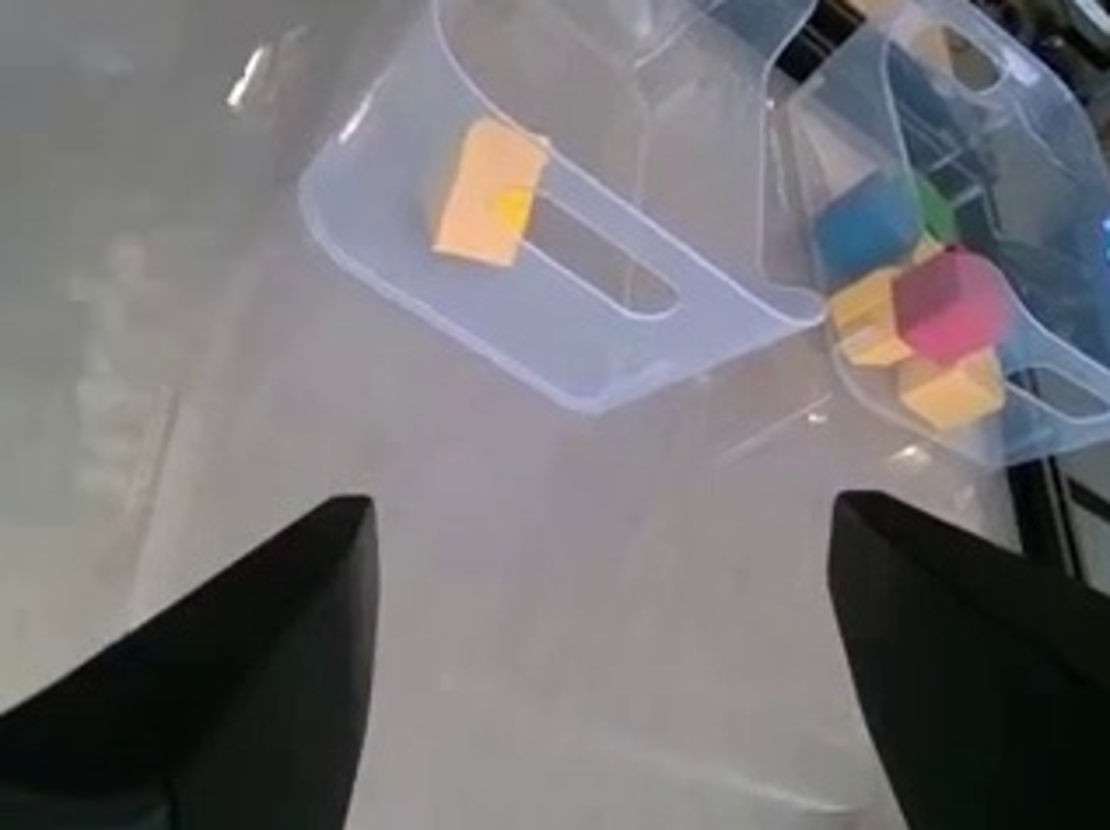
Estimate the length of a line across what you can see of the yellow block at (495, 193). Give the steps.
Actual size ≈ 2.5 cm
Endpoints: (439, 177), (530, 203)
Size in the image = √((530 - 439)² + (203 - 177)²) = 95 px
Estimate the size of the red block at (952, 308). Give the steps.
Actual size ≈ 3.9 cm
Endpoints: (932, 257), (970, 351)
Size in the image = √((970 - 932)² + (351 - 257)²) = 101 px
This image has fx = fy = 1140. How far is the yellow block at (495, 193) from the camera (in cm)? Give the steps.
Depth = focal length · actual size / size in the image = 1140 · 2.5 / 95 = 30.0 cm
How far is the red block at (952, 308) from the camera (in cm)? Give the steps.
Depth = focal length · actual size / size in the image = 1140 · 3.9 / 101 = 44.0 cm
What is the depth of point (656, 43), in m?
0.50
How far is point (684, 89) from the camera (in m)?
0.50
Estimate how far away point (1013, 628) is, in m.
0.07
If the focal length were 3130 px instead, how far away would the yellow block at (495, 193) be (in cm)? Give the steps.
Depth = focal length · actual size / size in the image = 3130 · 2.5 / 95 = 82.4 cm
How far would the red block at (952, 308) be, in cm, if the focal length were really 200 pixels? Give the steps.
Depth = focal length · actual size / size in the image = 200 · 3.9 / 101 = 7.7 cm
